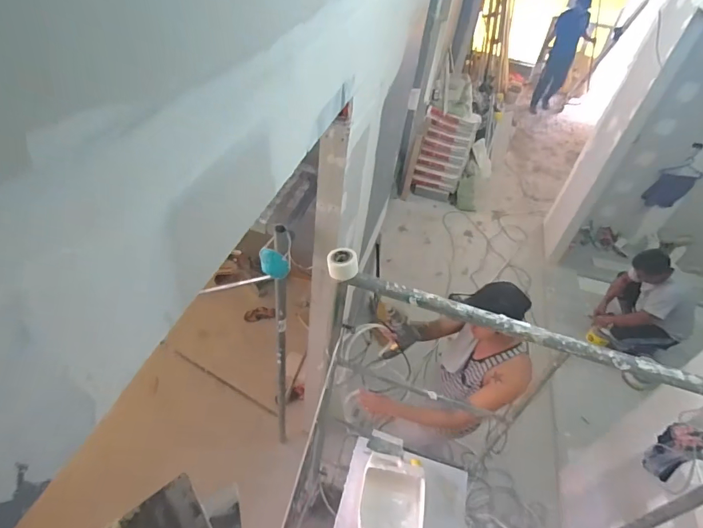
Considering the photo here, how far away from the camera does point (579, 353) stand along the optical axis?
1018 mm

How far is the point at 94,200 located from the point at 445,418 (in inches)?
59.85

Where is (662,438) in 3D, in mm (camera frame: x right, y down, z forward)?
(1199, 674, 1642)

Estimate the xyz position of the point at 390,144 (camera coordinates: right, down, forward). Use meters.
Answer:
(0.195, -0.607, 2.115)

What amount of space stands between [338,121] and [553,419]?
90.90 inches

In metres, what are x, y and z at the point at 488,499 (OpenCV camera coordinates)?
(0.730, 1.251, 2.245)

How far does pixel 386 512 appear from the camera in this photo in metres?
1.382

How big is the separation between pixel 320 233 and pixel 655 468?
154.8cm

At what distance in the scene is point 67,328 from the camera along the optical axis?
14.50 inches

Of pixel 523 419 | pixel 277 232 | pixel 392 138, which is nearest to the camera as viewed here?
pixel 277 232

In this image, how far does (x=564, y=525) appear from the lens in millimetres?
2165

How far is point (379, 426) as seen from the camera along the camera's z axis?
2.454 meters

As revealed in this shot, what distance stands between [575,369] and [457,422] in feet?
4.441

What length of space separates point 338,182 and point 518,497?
2.020 metres

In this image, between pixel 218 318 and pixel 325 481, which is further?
pixel 218 318

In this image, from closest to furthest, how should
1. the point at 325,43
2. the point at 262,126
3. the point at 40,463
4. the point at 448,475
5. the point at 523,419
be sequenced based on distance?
1. the point at 40,463
2. the point at 262,126
3. the point at 325,43
4. the point at 448,475
5. the point at 523,419

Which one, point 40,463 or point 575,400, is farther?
point 575,400

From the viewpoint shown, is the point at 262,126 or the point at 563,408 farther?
the point at 563,408

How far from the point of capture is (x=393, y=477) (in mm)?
1436

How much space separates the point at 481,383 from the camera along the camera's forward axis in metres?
1.576

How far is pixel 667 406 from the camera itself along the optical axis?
1.632m

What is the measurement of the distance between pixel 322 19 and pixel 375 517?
4.679ft

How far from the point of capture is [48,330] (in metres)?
0.350
